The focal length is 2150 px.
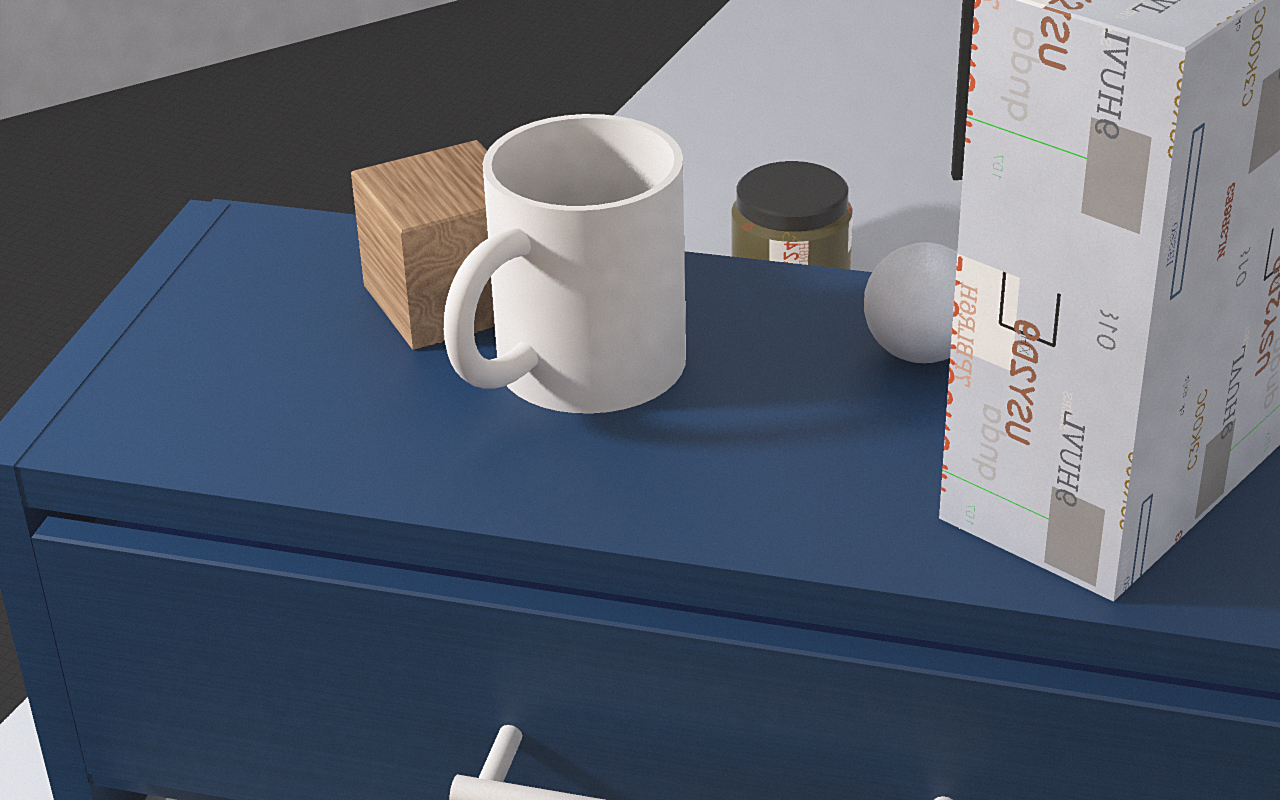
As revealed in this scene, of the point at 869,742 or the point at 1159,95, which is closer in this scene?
the point at 1159,95

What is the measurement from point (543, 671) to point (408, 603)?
0.163 ft

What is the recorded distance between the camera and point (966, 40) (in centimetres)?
147.1

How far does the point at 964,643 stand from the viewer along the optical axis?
67.2 centimetres

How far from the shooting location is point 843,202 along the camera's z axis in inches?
60.07

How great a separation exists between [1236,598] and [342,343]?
33.1cm

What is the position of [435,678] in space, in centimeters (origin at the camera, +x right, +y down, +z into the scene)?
(-6.9, 9.4, 72.3)

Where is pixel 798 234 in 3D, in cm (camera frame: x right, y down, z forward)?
(11.2, -11.7, 151.7)

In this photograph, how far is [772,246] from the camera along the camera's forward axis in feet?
4.99

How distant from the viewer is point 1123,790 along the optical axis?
0.67 metres

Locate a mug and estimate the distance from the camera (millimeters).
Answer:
(578, 266), 717 millimeters

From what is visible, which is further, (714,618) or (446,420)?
(446,420)

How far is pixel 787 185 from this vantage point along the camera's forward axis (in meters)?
1.54

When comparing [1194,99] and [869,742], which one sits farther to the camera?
[869,742]

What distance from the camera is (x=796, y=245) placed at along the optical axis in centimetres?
151.8

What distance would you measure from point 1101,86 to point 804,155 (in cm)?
120.6

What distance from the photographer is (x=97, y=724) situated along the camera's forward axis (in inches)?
30.74

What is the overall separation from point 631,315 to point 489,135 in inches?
103.57
